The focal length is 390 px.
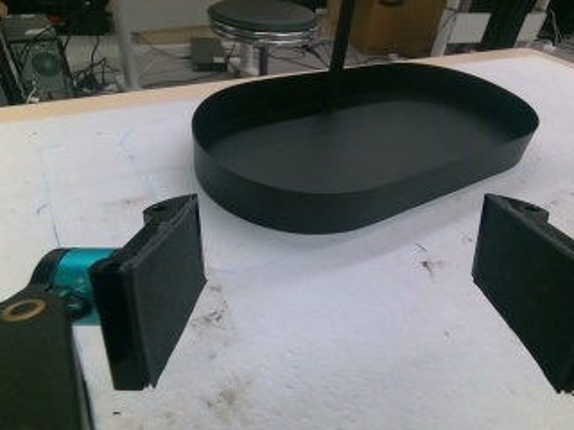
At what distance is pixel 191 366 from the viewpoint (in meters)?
0.163

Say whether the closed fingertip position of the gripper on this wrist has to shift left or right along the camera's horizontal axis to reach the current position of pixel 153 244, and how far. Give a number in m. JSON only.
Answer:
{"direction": "left", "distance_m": 0.041}

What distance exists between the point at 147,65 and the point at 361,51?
125.0 centimetres

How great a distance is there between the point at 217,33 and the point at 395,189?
96.8 cm

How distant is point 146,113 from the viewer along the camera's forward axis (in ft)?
1.088

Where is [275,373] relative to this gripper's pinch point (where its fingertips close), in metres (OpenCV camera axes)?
(-0.020, 0.059, 0.050)

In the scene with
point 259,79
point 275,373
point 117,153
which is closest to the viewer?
point 275,373

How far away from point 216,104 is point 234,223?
110 mm

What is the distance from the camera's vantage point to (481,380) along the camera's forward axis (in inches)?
6.52

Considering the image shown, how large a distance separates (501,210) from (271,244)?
0.144 meters

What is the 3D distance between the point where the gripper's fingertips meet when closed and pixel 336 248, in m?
0.112

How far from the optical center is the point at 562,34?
118.19 inches

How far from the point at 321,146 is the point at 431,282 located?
5.72 inches

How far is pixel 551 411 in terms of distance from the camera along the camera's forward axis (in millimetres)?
157

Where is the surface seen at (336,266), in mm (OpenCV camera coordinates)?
(27, 28, 213)

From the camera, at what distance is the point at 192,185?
10.20 inches

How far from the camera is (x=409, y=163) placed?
0.301 m

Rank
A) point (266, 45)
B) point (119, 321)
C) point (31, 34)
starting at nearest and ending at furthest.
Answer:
point (119, 321) → point (266, 45) → point (31, 34)

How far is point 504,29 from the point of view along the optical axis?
1.569 m

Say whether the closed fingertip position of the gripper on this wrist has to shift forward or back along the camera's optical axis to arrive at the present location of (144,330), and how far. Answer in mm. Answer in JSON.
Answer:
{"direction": "back", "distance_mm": 41}

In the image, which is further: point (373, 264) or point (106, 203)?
point (106, 203)

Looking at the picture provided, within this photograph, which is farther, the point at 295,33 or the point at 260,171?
the point at 295,33

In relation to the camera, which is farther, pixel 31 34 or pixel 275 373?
pixel 31 34

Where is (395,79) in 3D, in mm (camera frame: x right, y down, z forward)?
(110, -137, 387)

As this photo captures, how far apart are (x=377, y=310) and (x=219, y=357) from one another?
0.257ft

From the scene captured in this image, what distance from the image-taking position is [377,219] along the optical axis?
24.2 centimetres

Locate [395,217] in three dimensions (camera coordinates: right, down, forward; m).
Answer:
(0.071, 0.002, 0.250)
